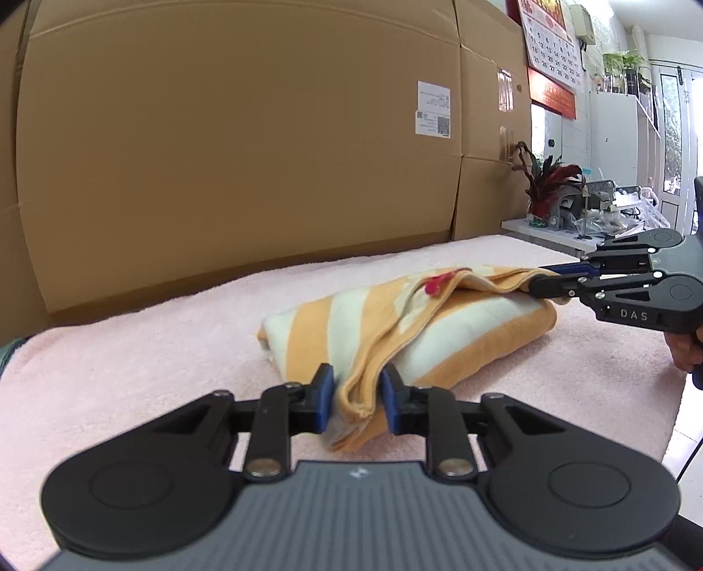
Which is the more faraway one, the striped garment at [443, 347] or the pink towel at [132, 352]? the pink towel
whats closer to the camera the spot at [460, 306] or the spot at [420, 209] the spot at [460, 306]
Range to the spot at [372, 50]? [cm] 37.5 cm
camera-to-spot at [581, 116] minus camera-to-spot at [253, 257]? [cm] 43.6 cm
How far is the spot at [526, 232] from where the picture was taken? [cm] 64.4 cm
Estimate the distance between the camera and the spot at [435, 421]. [cm] 8.1 cm
Compute the norm of the vector from the pink towel at [132, 352] to the spot at [435, 421]. [cm] 28.9 cm
Straight-line distance, the spot at [581, 116] to the spot at [460, 306]? [cm] 115.9 cm
